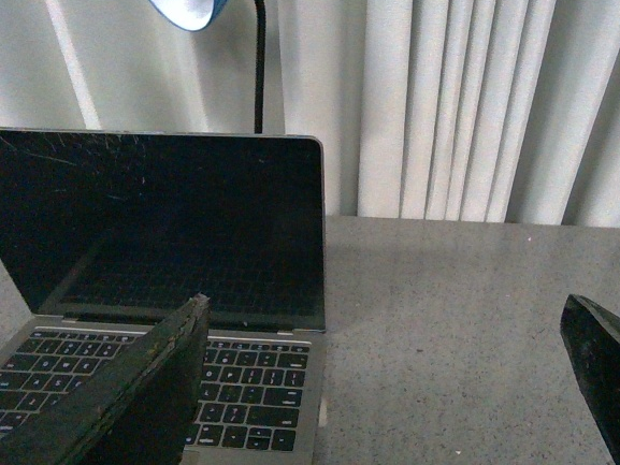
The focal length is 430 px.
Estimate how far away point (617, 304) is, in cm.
47.9
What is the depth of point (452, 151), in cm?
56.8
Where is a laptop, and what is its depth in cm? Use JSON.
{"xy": [123, 226], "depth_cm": 36.2}
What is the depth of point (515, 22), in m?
0.46
